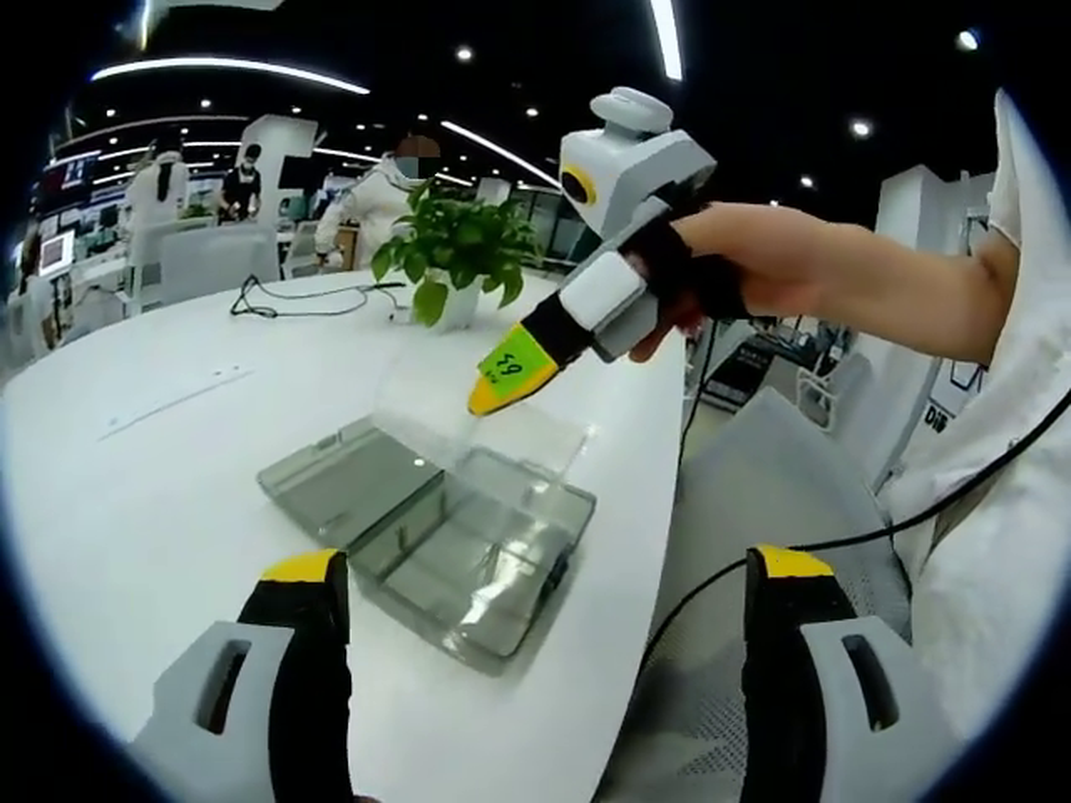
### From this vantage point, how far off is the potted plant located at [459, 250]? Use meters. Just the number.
0.612

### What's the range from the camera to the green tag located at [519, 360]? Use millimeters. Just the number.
149

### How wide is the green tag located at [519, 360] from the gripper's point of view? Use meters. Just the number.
0.020

